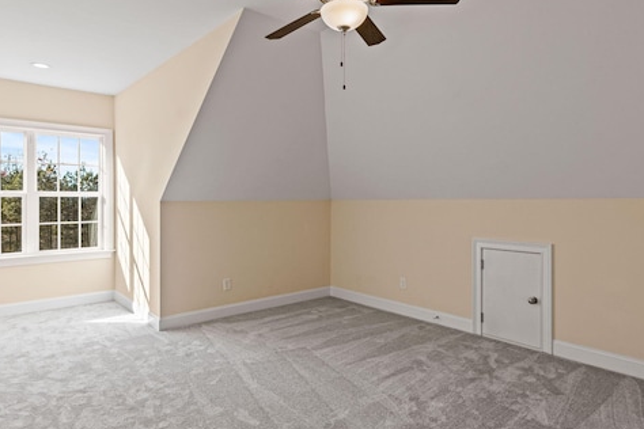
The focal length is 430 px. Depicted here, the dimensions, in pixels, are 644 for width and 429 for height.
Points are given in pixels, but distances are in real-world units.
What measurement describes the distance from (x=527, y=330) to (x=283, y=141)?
2842 millimetres

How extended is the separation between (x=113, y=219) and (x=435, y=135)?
404 centimetres

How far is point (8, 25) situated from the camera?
330cm

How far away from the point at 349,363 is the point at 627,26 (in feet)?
9.24

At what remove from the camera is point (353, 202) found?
17.3 feet

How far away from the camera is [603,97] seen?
2.71m

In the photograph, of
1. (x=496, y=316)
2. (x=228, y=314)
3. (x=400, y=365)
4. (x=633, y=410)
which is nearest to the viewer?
(x=633, y=410)

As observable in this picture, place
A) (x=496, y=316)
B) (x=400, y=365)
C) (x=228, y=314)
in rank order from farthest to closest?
1. (x=228, y=314)
2. (x=496, y=316)
3. (x=400, y=365)

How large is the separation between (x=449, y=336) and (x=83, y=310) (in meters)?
3.98

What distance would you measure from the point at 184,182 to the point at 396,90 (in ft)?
7.16

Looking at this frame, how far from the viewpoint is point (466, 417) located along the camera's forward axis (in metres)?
2.54

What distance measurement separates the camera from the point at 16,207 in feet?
15.9

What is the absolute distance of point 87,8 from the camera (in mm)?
3044

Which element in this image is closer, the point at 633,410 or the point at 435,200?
the point at 633,410

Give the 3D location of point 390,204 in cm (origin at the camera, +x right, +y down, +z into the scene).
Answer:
(76, -12, 482)

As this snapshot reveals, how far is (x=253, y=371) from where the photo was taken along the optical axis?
10.5ft

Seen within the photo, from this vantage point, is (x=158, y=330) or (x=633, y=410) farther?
(x=158, y=330)

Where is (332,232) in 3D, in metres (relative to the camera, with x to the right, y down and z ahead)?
(0.13, 0.23, 5.58)

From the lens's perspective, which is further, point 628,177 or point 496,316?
point 496,316

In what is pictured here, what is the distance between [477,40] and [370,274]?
2924mm

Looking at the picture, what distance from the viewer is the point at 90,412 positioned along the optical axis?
2631 millimetres

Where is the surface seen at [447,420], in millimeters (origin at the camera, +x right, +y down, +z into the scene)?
(723, 1183, 2518)

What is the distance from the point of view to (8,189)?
4.80 meters
